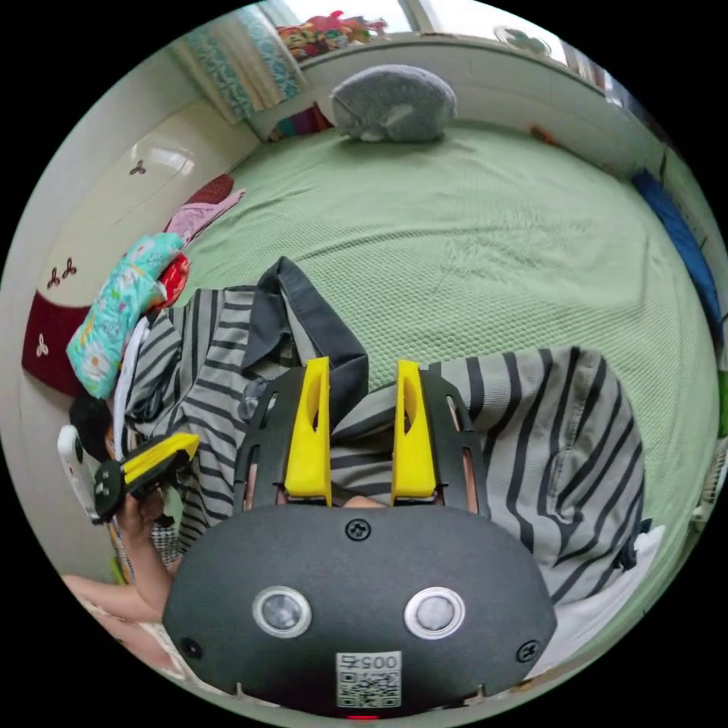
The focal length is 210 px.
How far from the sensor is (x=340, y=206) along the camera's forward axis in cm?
36.0

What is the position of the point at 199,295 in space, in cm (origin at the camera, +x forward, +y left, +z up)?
(31.5, 31.8, 13.7)

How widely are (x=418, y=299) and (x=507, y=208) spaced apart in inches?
11.44

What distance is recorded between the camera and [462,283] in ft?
0.786

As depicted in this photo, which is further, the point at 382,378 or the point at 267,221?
the point at 267,221

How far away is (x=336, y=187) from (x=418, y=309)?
0.420 metres

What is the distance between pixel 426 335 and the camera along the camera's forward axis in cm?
22.4

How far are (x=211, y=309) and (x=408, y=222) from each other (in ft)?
1.269

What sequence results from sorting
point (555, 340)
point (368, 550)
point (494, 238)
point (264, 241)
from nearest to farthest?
point (368, 550)
point (555, 340)
point (494, 238)
point (264, 241)

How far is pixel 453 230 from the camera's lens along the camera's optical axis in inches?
10.92

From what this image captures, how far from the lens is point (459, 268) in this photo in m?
0.250

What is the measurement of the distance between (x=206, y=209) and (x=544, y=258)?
1102mm

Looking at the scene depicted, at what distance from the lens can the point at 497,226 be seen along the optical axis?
0.262m

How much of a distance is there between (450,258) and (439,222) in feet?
0.299

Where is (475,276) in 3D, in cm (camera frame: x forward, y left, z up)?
(24.0, -14.2, 11.9)

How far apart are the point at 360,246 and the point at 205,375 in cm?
32.8

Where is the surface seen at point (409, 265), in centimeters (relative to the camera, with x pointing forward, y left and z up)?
(26.7, -6.0, 13.9)

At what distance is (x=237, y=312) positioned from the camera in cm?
30.7

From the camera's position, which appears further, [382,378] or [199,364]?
[199,364]

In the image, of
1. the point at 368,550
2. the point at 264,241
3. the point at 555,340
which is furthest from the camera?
the point at 264,241

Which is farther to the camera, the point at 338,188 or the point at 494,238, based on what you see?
the point at 338,188

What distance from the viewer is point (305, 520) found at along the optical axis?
0.045 m

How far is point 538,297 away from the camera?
0.203 m
